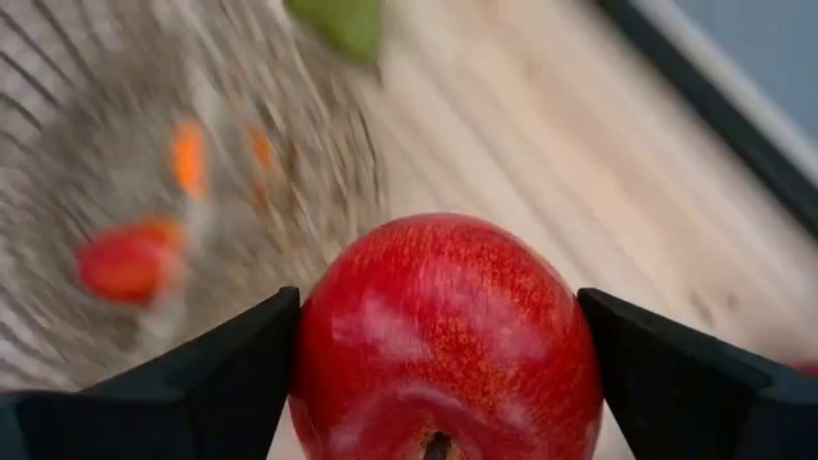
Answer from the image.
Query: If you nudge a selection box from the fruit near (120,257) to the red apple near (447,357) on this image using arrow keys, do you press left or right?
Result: Right.
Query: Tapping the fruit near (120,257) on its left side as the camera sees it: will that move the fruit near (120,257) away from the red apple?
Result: No.
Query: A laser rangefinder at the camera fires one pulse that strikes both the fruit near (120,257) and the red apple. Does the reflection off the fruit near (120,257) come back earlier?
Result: No.
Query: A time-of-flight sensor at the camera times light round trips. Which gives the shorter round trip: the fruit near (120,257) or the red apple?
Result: The red apple.
